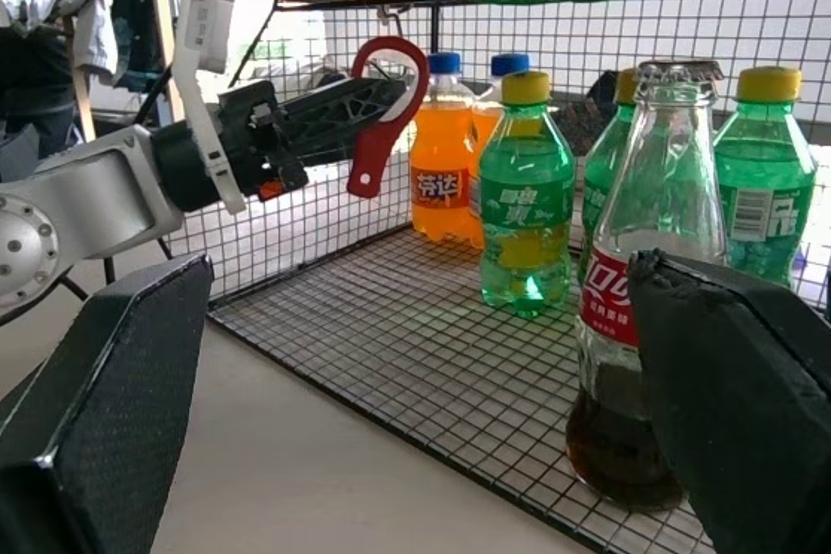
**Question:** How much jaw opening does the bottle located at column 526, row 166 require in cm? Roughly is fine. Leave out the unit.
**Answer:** 6

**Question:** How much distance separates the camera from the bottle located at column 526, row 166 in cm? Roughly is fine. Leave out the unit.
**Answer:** 36

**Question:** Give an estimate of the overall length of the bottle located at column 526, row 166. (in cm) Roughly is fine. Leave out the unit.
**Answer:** 16

